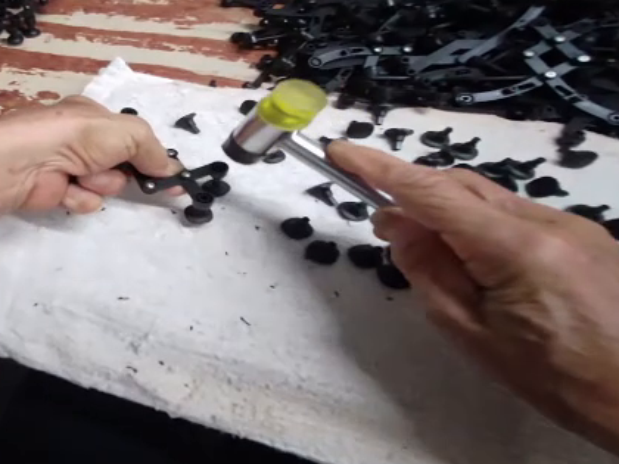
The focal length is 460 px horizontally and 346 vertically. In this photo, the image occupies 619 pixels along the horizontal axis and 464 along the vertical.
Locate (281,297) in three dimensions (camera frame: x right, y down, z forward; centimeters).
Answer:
(-1.5, 4.2, 25.2)

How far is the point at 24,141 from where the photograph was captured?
14.4cm

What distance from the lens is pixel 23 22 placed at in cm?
31.6

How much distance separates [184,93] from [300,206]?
0.436ft

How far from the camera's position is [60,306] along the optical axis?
0.220m

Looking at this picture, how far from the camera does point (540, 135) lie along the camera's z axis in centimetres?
35.8

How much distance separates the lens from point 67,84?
0.314 m

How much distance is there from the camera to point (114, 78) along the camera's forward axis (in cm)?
29.5

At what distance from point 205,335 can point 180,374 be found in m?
0.026

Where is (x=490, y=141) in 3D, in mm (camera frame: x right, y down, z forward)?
(105, -78, 346)

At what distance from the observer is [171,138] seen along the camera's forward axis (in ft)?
0.936

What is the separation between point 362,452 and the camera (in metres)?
0.244

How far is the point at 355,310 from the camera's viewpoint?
0.260 meters

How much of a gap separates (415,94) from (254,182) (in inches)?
5.48

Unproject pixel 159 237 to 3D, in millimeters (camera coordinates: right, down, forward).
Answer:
(-77, 7, 249)
